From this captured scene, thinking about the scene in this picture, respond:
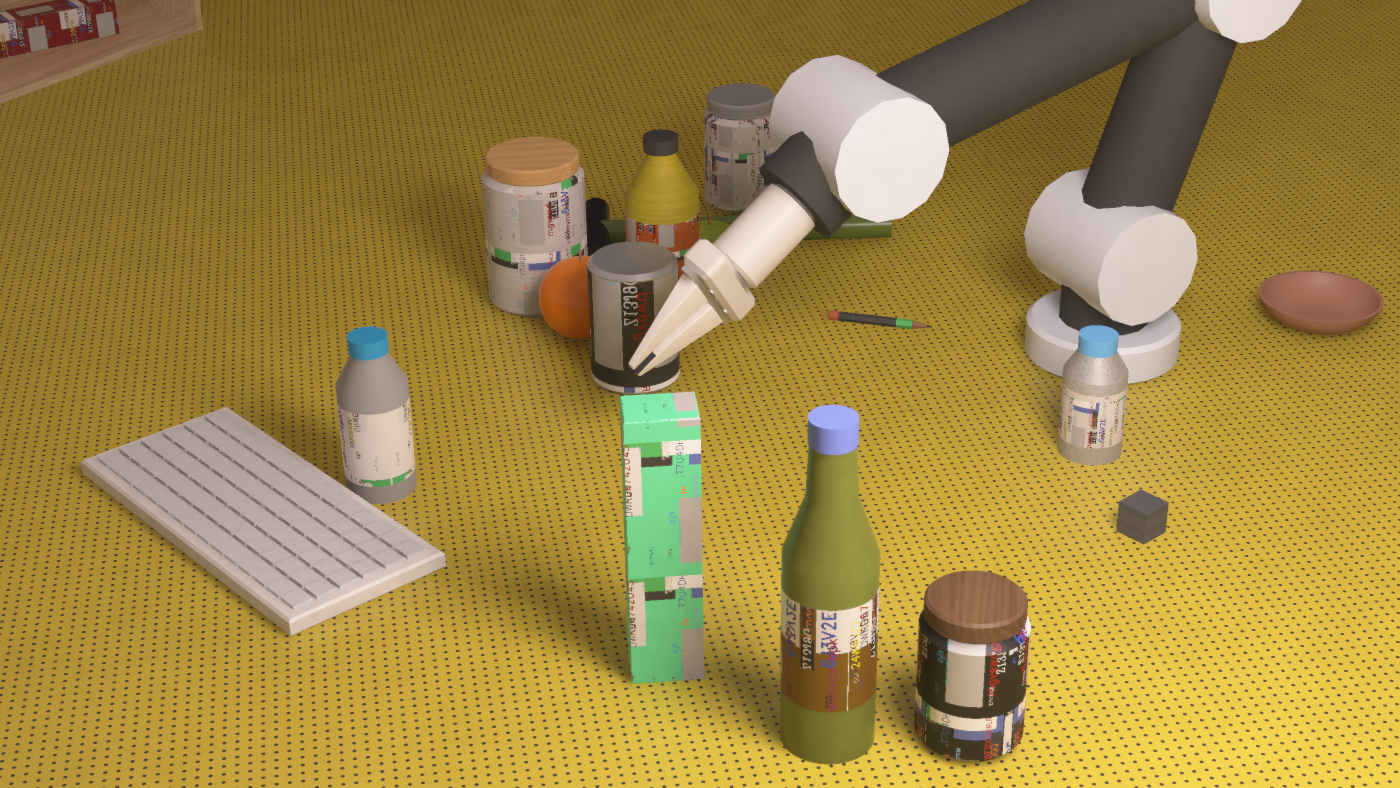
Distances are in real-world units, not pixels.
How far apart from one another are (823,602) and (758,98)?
0.883 meters

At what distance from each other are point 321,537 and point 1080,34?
686 mm

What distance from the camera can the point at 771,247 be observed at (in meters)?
1.622

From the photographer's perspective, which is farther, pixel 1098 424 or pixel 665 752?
pixel 1098 424

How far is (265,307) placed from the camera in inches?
76.25

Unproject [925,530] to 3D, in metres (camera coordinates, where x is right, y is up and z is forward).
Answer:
(0.166, -0.101, 1.589)

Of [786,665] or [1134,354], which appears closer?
[786,665]

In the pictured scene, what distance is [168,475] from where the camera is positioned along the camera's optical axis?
1640 mm

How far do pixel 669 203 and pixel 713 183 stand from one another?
0.917 ft

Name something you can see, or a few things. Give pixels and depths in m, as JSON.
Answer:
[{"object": "bottle", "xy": [1093, 399], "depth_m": 1.643}, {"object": "jar", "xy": [972, 666], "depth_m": 1.306}]

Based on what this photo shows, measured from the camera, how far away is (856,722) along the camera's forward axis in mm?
1337

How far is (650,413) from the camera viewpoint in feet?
4.398

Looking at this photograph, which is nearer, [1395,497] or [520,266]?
[1395,497]

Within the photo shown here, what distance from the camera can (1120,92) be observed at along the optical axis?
1747 mm

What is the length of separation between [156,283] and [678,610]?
0.799 metres

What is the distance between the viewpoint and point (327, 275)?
6.547 ft

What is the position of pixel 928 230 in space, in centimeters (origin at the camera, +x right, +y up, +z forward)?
(21.9, 15.7, 206.9)

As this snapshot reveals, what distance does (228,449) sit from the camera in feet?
5.492
